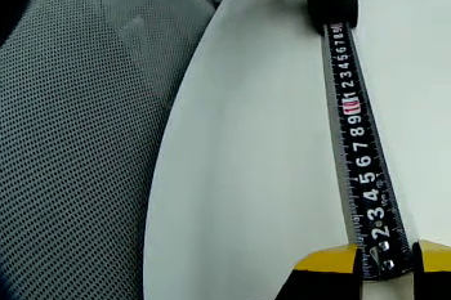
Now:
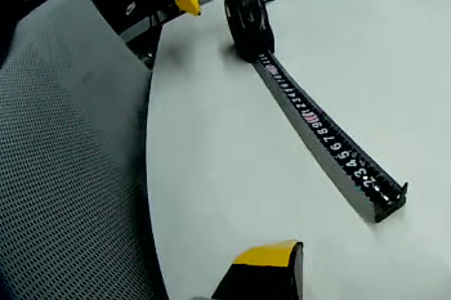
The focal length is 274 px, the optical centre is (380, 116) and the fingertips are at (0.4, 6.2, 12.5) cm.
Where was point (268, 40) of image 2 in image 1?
[349, 8]
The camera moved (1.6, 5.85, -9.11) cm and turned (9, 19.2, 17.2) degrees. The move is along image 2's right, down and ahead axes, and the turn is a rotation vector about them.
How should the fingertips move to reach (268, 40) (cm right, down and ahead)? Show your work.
Same point in image 1: (349, 8)
Lens distortion: too large to triangulate
Depth ~ 29.9 cm
Right of the camera ~ -13.4 cm
Down from the camera ~ -9.1 cm
Offset = (right, down, depth) - fingertips = (-13.4, -9.1, 29.9) - (0.4, 6.2, 12.5) = (-13.8, -15.3, 17.4) cm
Would the fingertips close on that exact spot? no
